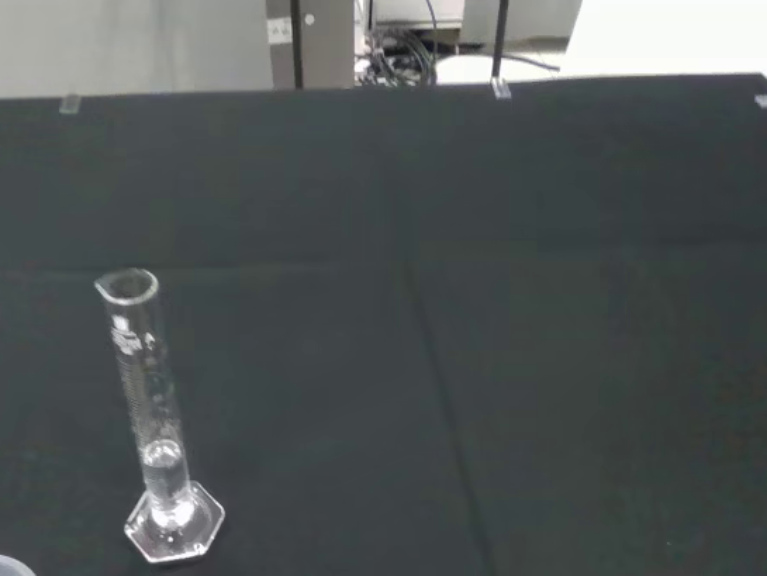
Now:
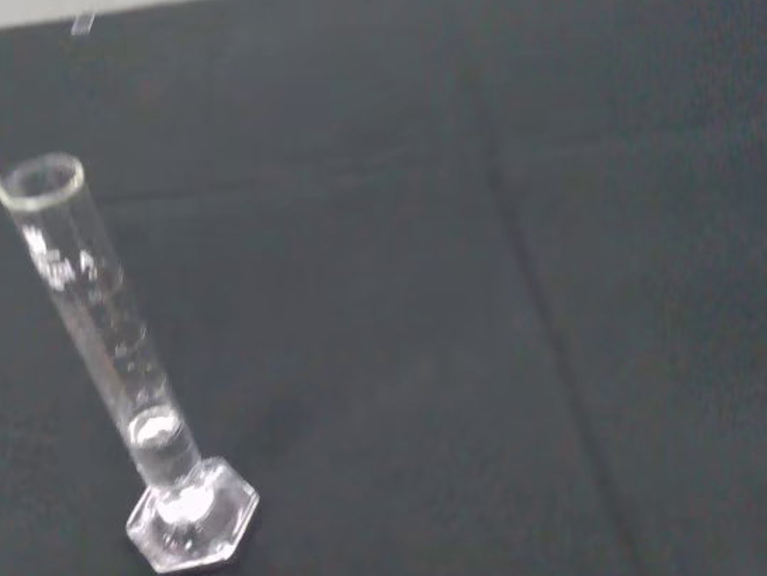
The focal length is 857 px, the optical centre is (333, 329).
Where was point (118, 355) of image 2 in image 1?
[155, 401]
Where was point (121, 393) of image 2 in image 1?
[146, 426]
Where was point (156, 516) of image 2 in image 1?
[149, 520]
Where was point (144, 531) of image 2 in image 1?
[138, 531]
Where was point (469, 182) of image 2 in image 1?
[389, 280]
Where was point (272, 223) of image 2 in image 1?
[234, 299]
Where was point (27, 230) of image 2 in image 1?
[116, 317]
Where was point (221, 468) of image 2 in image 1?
[197, 490]
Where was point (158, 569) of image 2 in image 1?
[150, 560]
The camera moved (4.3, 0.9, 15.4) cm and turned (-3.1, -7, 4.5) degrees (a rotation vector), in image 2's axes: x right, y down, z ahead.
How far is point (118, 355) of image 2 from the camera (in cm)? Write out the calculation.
In image 1: (155, 401)
Lens distortion: small
With the camera's turn undone = (155, 401) rotated by (3.1, 7, -4.5) degrees = (267, 363)
Shift in x = 267 - 118 = 149 px
Pixels from centre = 267 - 333 = -66 px
Depth = (focal length × move right - pixels from centre × move ahead) / shift = (857 × 4.3 - (-66) × 15.4) / 149 = (3685.1 - (-1016.4)) / 149 = 4701.5 / 149 = 31.6 cm
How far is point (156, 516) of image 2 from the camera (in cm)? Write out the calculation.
In image 1: (149, 520)
Lens distortion: small
With the camera's turn undone = (149, 520) rotated by (3.1, 7, -4.5) degrees = (271, 478)
Shift in x = 271 - 156 = 115 px
Pixels from centre = 271 - 333 = -62 px
Depth = (focal length × move right - pixels from centre × move ahead) / shift = (857 × 4.3 - (-62) × 15.4) / 115 = (3685.1 - (-954.8)) / 115 = 4639.9 / 115 = 40.3 cm
